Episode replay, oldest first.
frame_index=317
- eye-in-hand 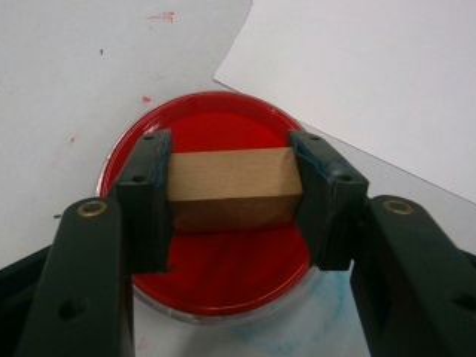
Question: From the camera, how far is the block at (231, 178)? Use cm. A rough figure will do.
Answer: 8cm

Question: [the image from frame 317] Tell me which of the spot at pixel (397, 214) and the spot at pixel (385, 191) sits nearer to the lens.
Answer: The spot at pixel (397, 214)

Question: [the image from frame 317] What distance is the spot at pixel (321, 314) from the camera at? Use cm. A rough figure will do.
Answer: 11cm

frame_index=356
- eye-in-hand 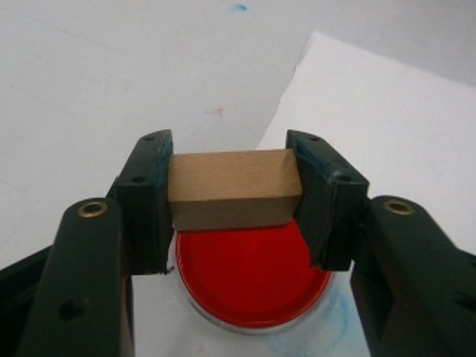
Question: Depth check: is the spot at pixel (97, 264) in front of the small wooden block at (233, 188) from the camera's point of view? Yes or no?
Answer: Yes

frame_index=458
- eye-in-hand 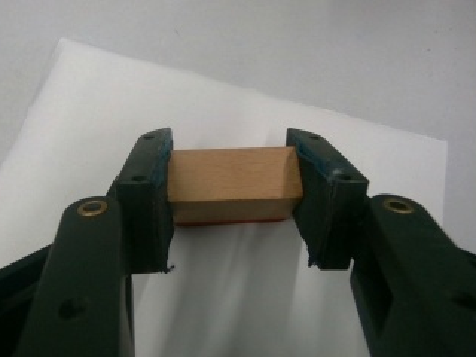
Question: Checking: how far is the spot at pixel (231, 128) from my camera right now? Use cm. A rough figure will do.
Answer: 12cm

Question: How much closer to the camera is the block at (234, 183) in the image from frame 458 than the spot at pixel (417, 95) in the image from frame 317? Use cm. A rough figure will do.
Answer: 5cm

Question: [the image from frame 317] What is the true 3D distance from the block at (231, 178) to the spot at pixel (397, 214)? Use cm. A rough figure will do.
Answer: 4cm

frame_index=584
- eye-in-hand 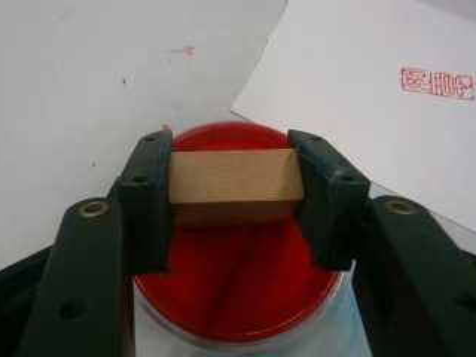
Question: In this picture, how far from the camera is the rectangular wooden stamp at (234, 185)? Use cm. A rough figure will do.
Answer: 8cm

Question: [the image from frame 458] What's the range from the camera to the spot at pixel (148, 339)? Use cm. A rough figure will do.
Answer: 9cm

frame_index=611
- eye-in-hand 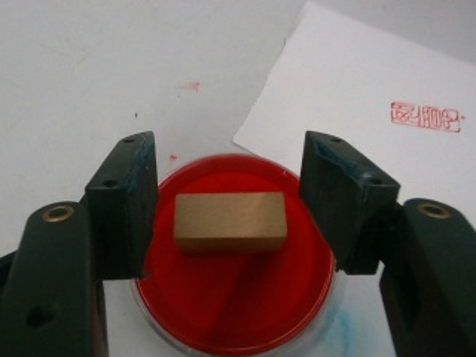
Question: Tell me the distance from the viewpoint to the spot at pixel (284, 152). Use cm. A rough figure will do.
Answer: 16cm

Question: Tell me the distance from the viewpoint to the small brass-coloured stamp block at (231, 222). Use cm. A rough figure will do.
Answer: 10cm

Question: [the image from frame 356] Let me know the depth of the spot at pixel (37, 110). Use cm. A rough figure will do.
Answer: 21cm

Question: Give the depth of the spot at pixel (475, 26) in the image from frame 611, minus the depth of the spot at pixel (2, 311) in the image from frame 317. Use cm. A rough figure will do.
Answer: 14cm

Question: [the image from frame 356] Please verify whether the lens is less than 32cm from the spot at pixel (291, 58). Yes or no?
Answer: Yes

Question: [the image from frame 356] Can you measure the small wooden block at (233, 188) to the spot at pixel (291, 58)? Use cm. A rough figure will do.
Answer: 17cm

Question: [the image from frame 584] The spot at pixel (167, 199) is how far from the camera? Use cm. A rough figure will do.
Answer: 8cm

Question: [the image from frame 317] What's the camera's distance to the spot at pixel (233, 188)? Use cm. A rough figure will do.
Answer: 8cm

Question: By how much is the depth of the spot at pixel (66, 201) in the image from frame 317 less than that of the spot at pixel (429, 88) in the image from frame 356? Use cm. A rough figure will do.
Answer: 9cm

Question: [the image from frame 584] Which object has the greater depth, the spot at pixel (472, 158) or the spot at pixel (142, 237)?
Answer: The spot at pixel (472, 158)

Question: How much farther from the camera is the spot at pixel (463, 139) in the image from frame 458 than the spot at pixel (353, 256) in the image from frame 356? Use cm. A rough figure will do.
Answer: 5cm

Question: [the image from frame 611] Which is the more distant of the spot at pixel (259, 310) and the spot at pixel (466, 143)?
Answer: The spot at pixel (466, 143)

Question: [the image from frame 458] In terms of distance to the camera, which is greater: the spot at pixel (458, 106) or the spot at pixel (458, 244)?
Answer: The spot at pixel (458, 106)

